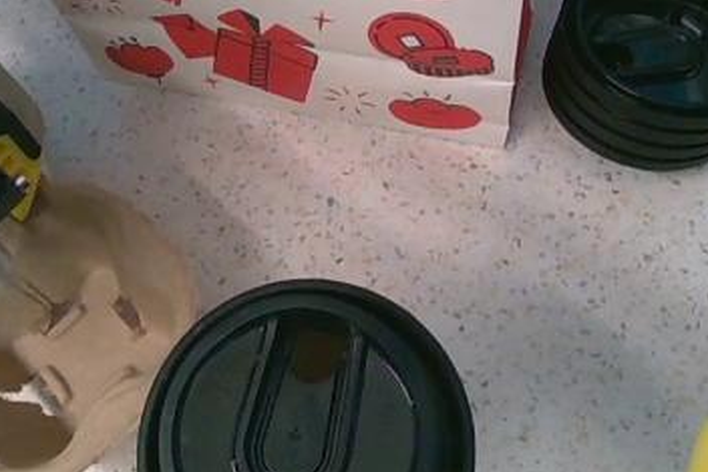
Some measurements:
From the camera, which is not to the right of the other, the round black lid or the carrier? The carrier.
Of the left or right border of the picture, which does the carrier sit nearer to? Left.
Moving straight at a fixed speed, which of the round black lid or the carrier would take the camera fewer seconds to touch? The round black lid.
